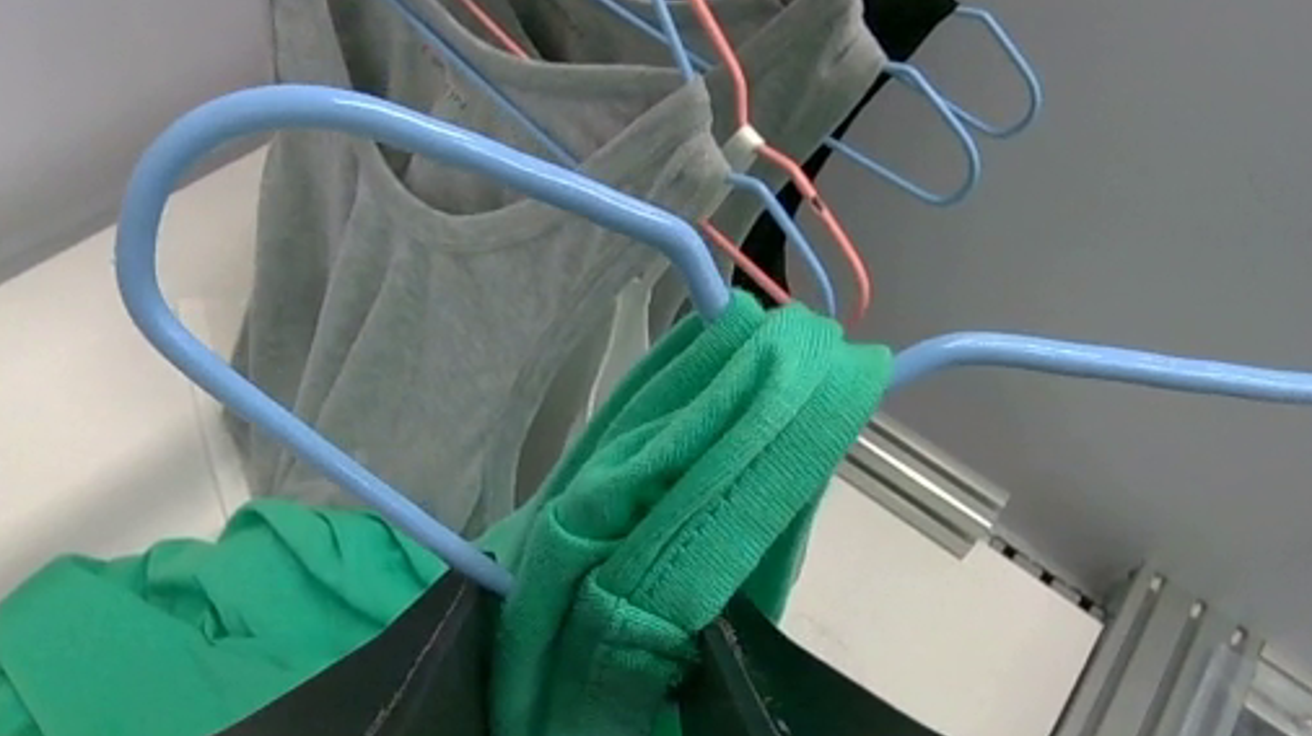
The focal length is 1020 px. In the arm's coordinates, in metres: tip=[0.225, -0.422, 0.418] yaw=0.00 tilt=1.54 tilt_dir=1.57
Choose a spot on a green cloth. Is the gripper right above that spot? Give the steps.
Green cloth: at (678, 509)
Where the gripper would land: (583, 576)
Gap right in the picture ≈ 0.008 m
Gap up in the picture ≈ -0.009 m (as if seen from straight overhead; perspective puts the point's pixel above the landing spot)
Picture right, in the arm's axes = (cos(yaw), sin(yaw)) = (cos(0.00), sin(0.00)) = (1.000, 0.000)
Picture up, in the arm's axes = (-sin(yaw), cos(yaw)) = (0.000, 1.000)
Move = gap right × picture right + gap up × picture up = 0.008 × (1.000, 0.000) + (-0.009) × (0.000, 1.000) = (0.008, -0.009) m
Goal = tip + move = (0.225, -0.422) + (0.008, -0.009) = (0.233, -0.431) m
Distance to move = √(0.008² + (-0.009)²) = 0.012 m
Lined up (within 0.02 m)? 0.012 < 0.02, so yes
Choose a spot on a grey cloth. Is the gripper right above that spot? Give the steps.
Grey cloth: at (423, 299)
Where the gripper would land: (583, 576)
Gap right in the picture ≈ -0.048 m
Gap up in the picture ≈ 0.256 m
Picture right, in the arm's axes = (cos(yaw), sin(yaw)) = (cos(0.00), sin(0.00)) = (1.000, 0.000)
Picture up, in the arm's axes = (-sin(yaw), cos(yaw)) = (0.000, 1.000)
Move = gap right × picture right + gap up × picture up = -0.048 × (1.000, 0.000) + 0.256 × (0.000, 1.000) = (-0.048, 0.256) m
Goal = tip + move = (0.225, -0.422) + (-0.048, 0.256) = (0.177, -0.166) m
Distance to move = √((-0.048)² + 0.256²) = 0.260 m
Lined up (within 0.02 m)? 0.260 ≥ 0.02, so no
